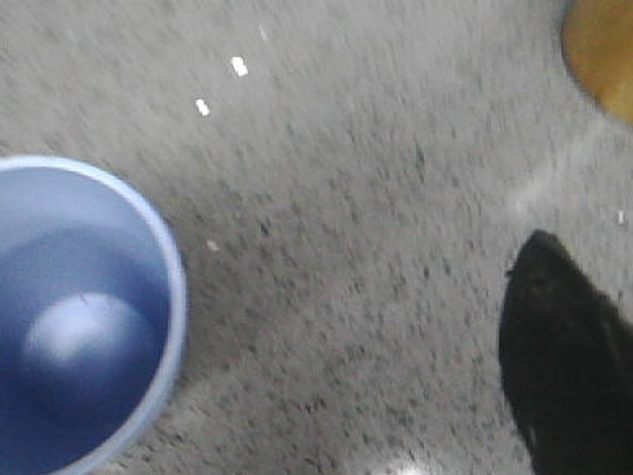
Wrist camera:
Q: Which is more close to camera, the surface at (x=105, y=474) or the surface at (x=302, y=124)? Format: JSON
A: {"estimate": "surface at (x=105, y=474)"}
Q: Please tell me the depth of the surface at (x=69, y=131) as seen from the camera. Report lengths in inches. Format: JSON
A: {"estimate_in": 12.3}
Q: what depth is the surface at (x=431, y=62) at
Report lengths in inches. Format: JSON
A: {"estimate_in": 13.2}
